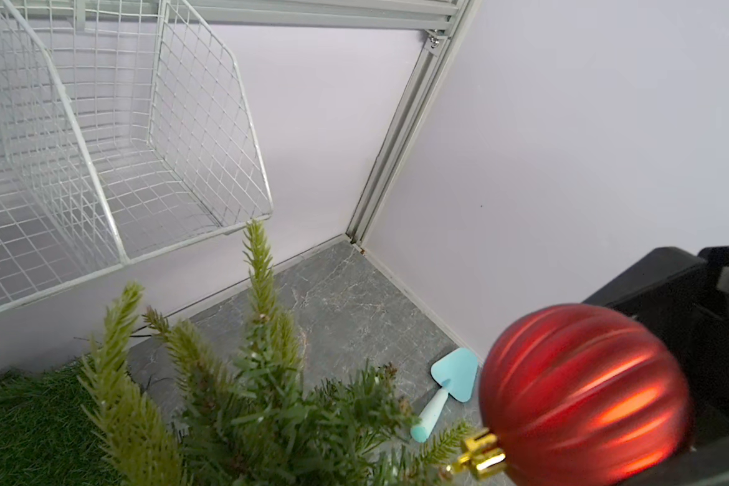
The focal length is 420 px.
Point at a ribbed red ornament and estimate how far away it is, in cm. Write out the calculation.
Pixel: (584, 389)
Edge pixels: (506, 465), (653, 334)
Size in pixels = sqrt((653 - 506)**2 + (465 - 334)**2) = 197 px
Physical size ~ 4.9 cm
Distance from the camera = focal length * physical size / size in pixels = 420 * 4.9 / 197 = 10.4 cm
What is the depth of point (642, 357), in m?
0.102
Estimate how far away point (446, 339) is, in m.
0.738
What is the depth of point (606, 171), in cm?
56.1
